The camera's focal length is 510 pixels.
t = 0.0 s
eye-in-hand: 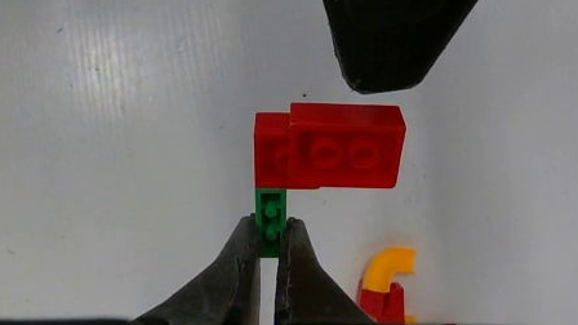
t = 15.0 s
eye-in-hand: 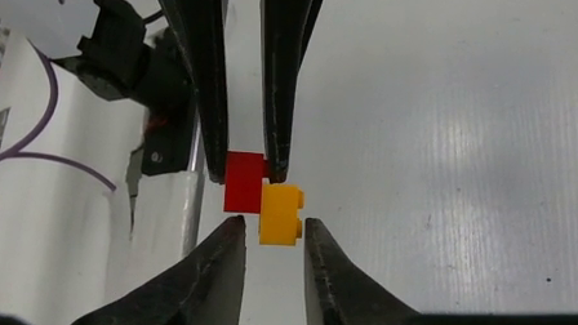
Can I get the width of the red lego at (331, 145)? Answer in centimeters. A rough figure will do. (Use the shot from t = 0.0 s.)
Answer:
about 2 cm
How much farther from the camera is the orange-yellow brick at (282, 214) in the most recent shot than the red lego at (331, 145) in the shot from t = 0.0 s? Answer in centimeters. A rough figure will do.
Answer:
3 cm
